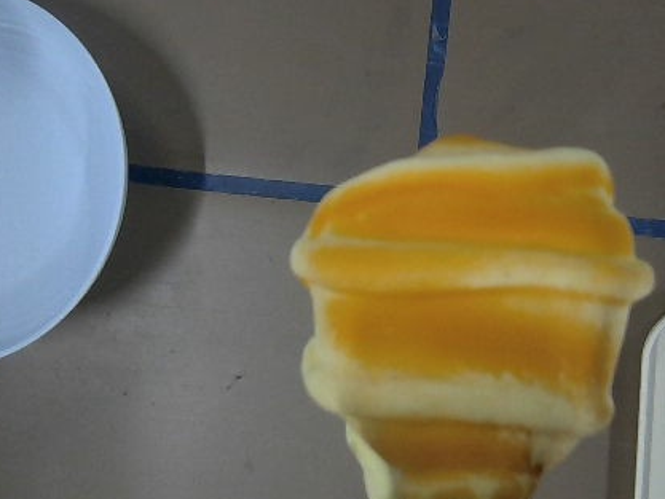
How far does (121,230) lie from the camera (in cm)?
42.7

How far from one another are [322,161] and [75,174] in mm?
137

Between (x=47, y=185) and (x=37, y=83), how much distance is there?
0.056 metres

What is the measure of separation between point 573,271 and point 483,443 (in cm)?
3.2

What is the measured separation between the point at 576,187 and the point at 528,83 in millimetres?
277

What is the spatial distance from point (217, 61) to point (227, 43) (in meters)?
0.011

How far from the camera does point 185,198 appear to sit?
420mm

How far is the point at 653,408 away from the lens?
39.5 cm

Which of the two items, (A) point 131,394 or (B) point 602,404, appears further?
(A) point 131,394

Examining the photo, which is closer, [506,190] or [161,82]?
[506,190]

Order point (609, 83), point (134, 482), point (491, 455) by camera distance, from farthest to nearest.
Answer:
1. point (134, 482)
2. point (609, 83)
3. point (491, 455)

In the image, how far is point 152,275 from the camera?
42.8 cm

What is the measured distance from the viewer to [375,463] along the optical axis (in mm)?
128

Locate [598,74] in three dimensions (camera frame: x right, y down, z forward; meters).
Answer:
(0.141, -0.093, 0.380)

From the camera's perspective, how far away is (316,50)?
400mm

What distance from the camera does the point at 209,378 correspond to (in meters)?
0.431

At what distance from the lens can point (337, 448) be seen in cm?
42.6

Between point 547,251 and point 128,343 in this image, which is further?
point 128,343

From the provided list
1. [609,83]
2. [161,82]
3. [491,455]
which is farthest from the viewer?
[161,82]

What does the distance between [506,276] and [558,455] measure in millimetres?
32

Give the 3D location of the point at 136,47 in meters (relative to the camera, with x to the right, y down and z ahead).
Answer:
(-0.107, -0.111, 0.414)

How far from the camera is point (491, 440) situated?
12.0cm

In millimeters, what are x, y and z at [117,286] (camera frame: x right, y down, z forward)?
(-121, 21, 432)
